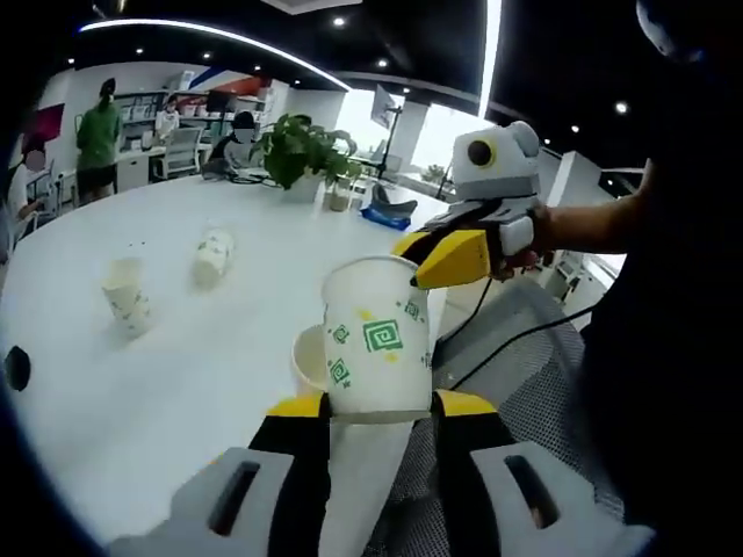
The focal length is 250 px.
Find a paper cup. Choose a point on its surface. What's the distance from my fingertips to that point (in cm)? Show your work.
Where the fingertips would meet: at (371, 373), depth ≈ 12.4 cm
Paper cup: at (375, 324), depth ≈ 11.6 cm
Ahead = object depth - fingertip depth = 11.6 - 12.4 = -0.8 cm
Right of the fingertips ≈ 0.2 cm
Down from the fingertips ≈ -2.9 cm
Total distance = √(ahead² + right² + down²) = √((-0.8)² + 0.2² + (-2.9)²) = 3.0 cm
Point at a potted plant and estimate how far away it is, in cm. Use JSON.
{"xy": [300, 151], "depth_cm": 65.1}
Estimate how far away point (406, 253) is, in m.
0.154
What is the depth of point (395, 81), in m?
4.032
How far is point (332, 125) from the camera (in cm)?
517.8
